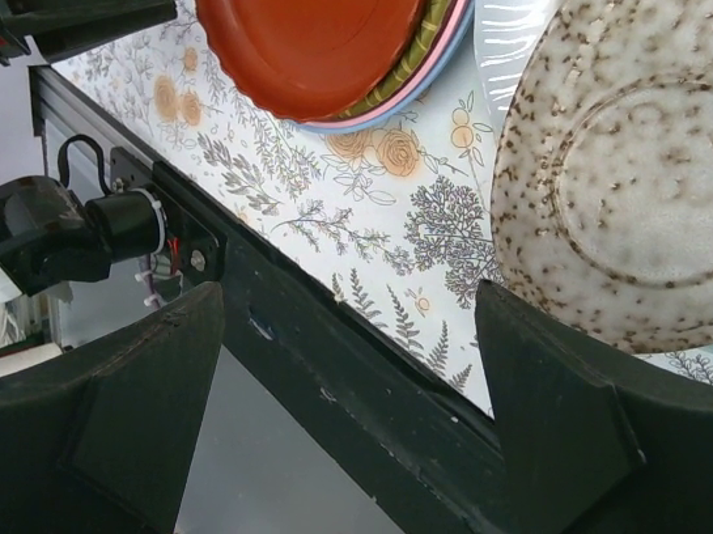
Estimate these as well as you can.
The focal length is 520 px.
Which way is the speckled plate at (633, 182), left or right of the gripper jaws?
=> Right
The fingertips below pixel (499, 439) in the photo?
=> No
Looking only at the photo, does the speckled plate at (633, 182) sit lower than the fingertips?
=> No
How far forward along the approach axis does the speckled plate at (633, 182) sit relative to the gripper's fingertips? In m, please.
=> 0.039 meters
